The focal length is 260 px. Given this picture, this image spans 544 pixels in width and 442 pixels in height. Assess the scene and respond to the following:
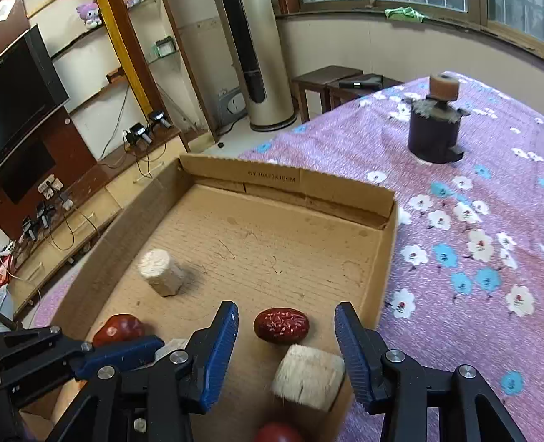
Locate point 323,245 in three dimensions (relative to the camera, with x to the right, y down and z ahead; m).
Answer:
(0.038, 0.018, 0.187)

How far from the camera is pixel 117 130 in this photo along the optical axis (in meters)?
1.606

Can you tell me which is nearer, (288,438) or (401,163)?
(288,438)

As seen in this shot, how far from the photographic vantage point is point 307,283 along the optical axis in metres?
0.170

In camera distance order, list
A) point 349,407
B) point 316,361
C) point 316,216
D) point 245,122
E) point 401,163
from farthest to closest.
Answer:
point 245,122 → point 401,163 → point 316,216 → point 316,361 → point 349,407

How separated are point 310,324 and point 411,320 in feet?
0.222

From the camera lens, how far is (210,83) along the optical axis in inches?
70.81

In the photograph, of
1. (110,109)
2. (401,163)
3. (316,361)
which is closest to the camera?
(316,361)

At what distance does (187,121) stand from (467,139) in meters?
1.996

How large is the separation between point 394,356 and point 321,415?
0.250ft

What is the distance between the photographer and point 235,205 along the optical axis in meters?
0.228

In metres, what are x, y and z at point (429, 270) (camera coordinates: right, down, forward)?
(0.113, 0.034, 0.158)

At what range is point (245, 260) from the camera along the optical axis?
7.43 inches

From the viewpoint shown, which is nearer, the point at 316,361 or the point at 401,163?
the point at 316,361

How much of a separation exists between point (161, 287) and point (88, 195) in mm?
1606

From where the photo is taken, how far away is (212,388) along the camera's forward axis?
7.0 centimetres

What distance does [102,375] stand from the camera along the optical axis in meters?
0.059

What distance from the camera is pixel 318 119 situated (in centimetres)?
31.9

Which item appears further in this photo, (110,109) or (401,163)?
(110,109)

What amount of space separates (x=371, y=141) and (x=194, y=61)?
1895 mm

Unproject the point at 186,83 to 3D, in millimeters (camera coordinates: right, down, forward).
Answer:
(-643, -1030, 1645)

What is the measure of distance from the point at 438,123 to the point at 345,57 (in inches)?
58.54

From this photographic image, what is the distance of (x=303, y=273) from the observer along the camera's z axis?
175mm
